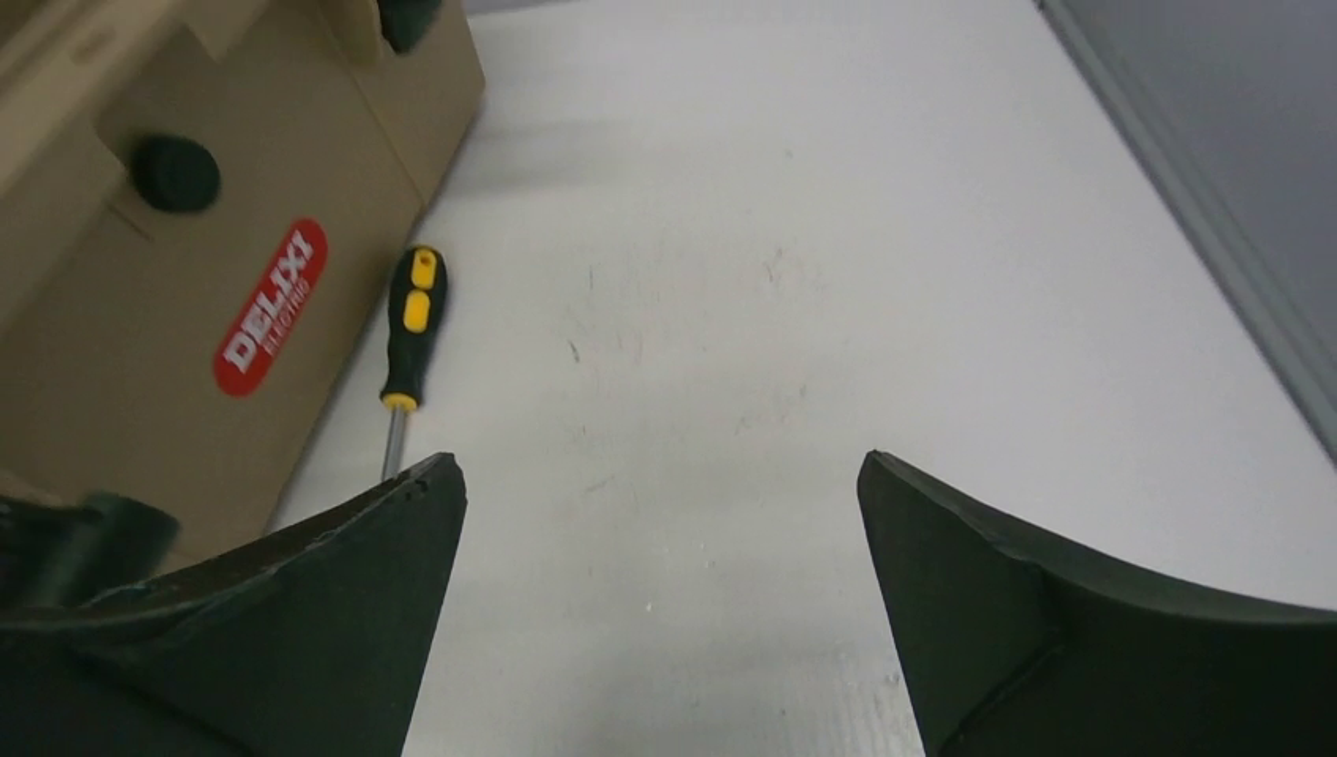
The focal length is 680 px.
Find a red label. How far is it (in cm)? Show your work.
Pixel: (262, 327)
Edges: (224, 391), (321, 229)
Apparent span = sqrt((321 - 224)^2 + (391 - 229)^2) = 189 px
Real span ≈ 7.7 cm
Distance = focal length * real span / apparent span = 680 * 7.7 / 189 = 27.7 cm
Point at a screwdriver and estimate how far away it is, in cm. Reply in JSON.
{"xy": [420, 284], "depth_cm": 31.8}
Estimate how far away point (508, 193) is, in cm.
37.3
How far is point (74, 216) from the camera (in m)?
0.161
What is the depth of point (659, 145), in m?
0.380
